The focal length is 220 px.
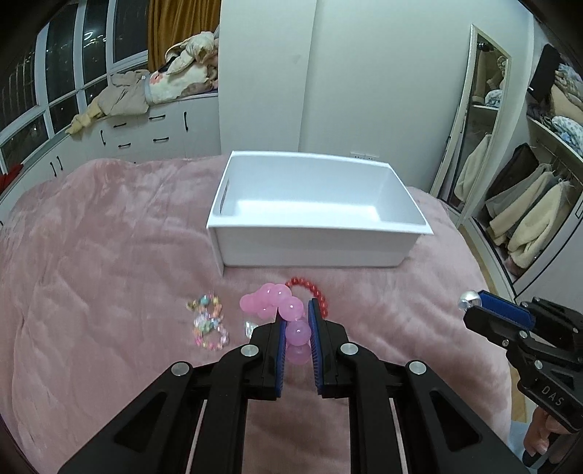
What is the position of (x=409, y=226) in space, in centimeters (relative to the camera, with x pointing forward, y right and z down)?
(26.1, 15.0, -3.1)

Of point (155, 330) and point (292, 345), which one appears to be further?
point (155, 330)

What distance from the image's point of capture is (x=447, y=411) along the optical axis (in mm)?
45

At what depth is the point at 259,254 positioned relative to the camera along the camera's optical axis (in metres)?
0.294

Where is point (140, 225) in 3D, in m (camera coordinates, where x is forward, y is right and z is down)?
(0.352, -0.292, -0.049)

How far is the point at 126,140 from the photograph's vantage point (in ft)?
3.725

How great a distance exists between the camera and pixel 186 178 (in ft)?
1.484

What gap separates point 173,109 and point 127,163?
82.6 cm

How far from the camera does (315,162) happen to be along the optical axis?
0.359 m

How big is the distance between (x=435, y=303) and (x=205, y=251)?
36.6 cm

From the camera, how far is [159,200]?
0.400 metres

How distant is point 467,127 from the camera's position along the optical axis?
1.268 metres

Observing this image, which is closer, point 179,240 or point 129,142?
point 179,240

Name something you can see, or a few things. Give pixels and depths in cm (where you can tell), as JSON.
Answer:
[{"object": "pink blanket", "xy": [91, 263]}, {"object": "pink bead bracelet", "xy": [272, 303]}, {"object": "empty white box", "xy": [317, 241], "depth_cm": 27.3}, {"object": "pastel bead bracelet", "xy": [208, 319]}]

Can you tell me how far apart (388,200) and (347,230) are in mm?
181

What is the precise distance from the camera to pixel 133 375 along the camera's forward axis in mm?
196

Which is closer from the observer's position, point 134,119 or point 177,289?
point 177,289

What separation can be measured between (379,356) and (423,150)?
1.273 meters
